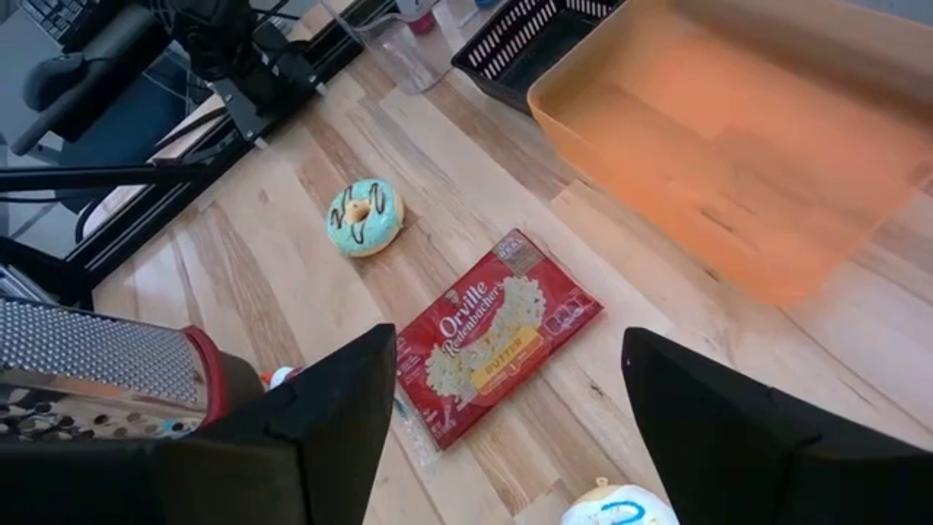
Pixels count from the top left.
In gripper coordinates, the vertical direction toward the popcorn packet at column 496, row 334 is down.
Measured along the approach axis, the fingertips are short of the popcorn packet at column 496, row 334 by 23.3 cm.
